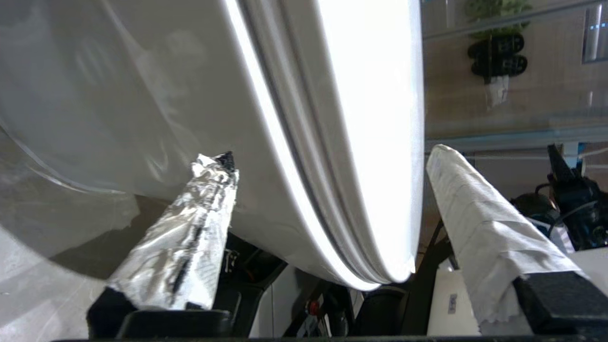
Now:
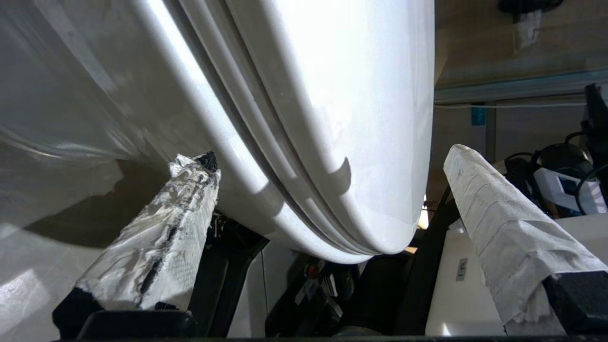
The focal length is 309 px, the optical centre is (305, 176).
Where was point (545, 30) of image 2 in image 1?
[513, 91]
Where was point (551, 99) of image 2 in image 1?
[522, 153]
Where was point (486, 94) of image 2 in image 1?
[465, 146]
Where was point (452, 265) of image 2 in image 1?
[443, 300]
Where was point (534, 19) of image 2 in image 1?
[503, 82]
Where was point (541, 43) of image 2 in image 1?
[510, 103]
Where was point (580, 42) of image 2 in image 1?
[542, 105]
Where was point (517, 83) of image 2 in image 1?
[492, 137]
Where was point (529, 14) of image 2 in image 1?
[498, 77]
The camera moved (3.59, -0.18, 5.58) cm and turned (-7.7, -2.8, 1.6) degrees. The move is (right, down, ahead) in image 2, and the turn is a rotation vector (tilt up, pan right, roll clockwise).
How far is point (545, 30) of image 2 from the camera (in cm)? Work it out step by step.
In image 1: (513, 91)
Lens distortion: small
Without the rotation = (513, 91) rotated by (7.7, 2.8, -1.6) degrees = (544, 34)
Parallax in y = 34 - 30 = 4 px, too small to triangulate
Estimated depth ~ 115.9 cm
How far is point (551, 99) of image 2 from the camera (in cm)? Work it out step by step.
In image 1: (522, 153)
Lens distortion: small
Without the rotation = (522, 153) rotated by (7.7, 2.8, -1.6) degrees = (549, 102)
Parallax in y = 102 - 99 = 3 px, too small to triangulate
Estimated depth ~ 98.8 cm
